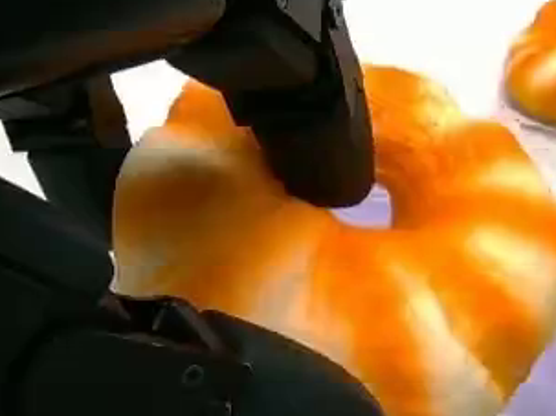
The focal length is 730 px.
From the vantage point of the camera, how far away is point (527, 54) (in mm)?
369

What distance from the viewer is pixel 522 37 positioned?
1.261 ft

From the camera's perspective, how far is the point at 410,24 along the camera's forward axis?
431mm

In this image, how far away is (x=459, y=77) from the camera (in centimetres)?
39.5

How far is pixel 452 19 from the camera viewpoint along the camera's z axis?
428 millimetres
